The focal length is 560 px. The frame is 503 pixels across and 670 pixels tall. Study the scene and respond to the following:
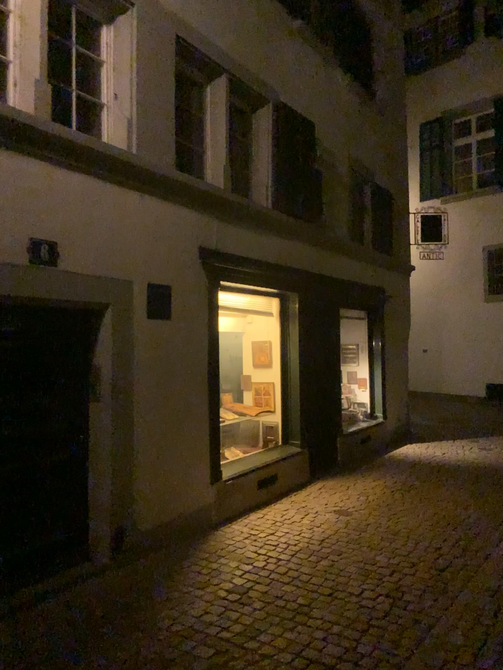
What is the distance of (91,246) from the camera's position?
3.90 m

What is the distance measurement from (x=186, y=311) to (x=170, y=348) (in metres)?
0.36

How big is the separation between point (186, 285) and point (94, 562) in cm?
225

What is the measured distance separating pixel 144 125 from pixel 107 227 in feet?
3.14

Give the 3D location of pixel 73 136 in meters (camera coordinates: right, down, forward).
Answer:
(-1.17, -1.27, 3.73)

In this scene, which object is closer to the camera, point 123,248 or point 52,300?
point 52,300

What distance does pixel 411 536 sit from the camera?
4.66m

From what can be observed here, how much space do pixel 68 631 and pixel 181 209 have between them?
3156mm

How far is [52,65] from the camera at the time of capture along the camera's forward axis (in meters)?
3.67

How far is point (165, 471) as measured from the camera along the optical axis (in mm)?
4555

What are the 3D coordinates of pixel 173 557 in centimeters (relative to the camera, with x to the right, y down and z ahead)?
(-57, 170, 415)

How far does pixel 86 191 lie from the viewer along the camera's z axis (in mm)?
3865

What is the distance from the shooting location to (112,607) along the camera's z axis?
3.41 metres

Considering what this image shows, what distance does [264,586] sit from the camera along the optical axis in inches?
147

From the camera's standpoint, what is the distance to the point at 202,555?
4.21 meters

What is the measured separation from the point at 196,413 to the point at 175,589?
1508 mm

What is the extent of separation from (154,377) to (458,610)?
2648 millimetres

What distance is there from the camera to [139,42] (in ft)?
14.3

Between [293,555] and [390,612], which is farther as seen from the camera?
[293,555]

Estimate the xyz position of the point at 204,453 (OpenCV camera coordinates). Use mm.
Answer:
(-397, 1079, 4844)
